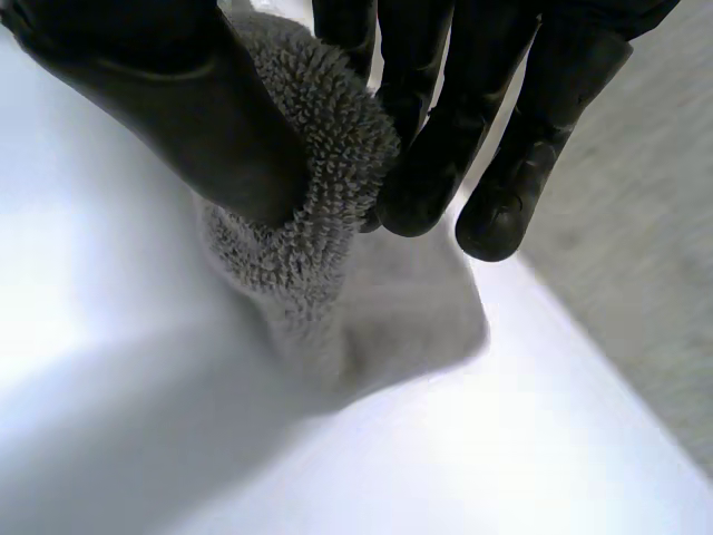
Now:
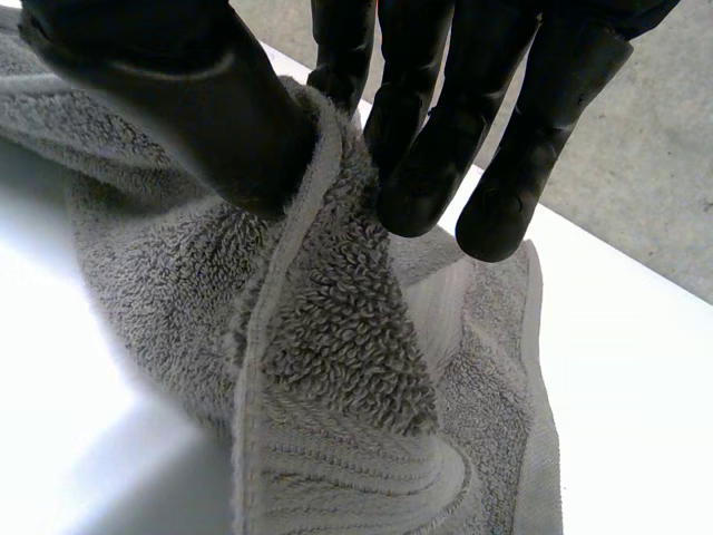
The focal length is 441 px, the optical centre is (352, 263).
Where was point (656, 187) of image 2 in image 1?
[655, 306]
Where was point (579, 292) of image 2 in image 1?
[540, 392]
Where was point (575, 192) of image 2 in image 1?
[578, 282]
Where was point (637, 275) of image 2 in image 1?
[606, 384]
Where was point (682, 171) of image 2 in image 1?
[684, 300]
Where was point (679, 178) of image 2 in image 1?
[679, 306]
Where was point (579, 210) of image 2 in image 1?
[576, 300]
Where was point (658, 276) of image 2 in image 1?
[627, 389]
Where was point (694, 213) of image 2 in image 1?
[682, 343]
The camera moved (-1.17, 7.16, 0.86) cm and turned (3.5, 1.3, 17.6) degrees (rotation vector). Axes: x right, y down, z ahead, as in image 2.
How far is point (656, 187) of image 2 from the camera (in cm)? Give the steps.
Match in image 1: (655, 306)
Lens distortion: small
Corrected for the turn = (655, 306) rotated by (-3.5, -1.3, -17.6) degrees = (644, 241)
Shift in y = 241 - 187 = 54 px
Pixels from centre = 241 - 263 = -22 px
Depth = (focal length * move down - pixels from centre * move ahead) / shift = (441 * 7.16 - (-22) * 0.86) / 54 = (3157.56 - (-18.92)) / 54 = 3176.48 / 54 = 58.8 cm
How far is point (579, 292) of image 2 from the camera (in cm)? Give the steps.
Match in image 1: (540, 392)
Lens distortion: small
Corrected for the turn = (540, 392) rotated by (-3.5, -1.3, -17.6) degrees = (566, 358)
Shift in y = 358 - 292 = 66 px
Pixels from centre = 358 - 263 = 95 px
Depth = (focal length * move down - pixels from centre * move ahead) / shift = (441 * 7.16 - 95 * 0.86) / 66 = (3157.56 - 81.7) / 66 = 3075.86 / 66 = 46.6 cm
